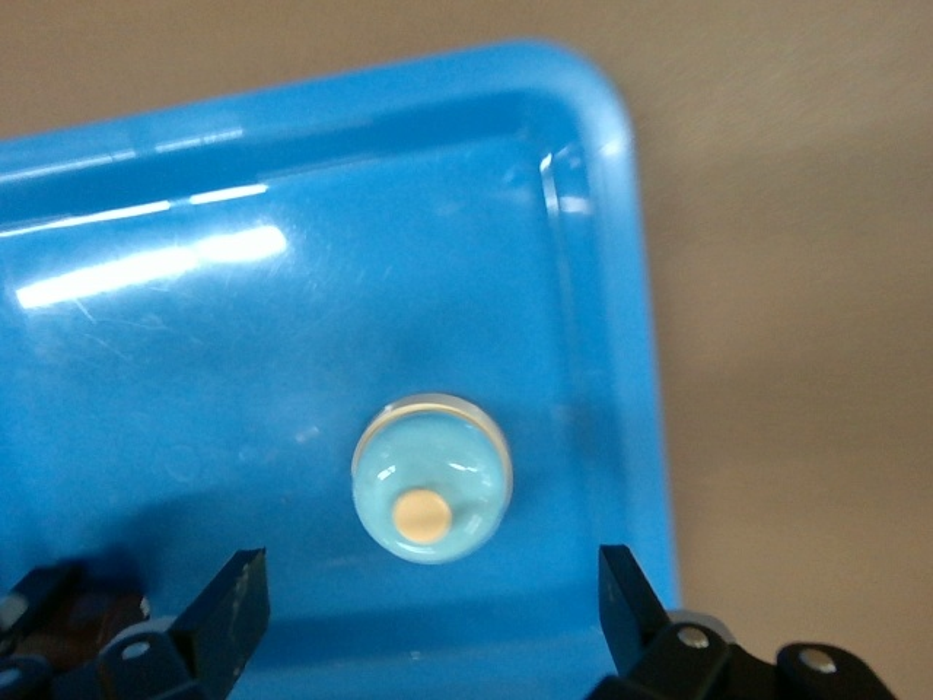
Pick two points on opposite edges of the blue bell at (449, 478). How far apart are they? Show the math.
Physical size ≈ 6.0 cm
Edges: (353, 478), (510, 478)
Size in pixels = 510 − 353 = 157 px
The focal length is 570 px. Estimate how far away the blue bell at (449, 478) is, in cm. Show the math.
Depth = focal length × physical size / size in pixels = 570 × 6.0 / 157 = 21.8 cm
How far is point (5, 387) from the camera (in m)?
0.24
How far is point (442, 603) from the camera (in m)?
0.26
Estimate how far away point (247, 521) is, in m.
0.25
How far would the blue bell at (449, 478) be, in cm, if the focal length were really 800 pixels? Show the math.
Depth = focal length × physical size / size in pixels = 800 × 6.0 / 157 = 30.6 cm
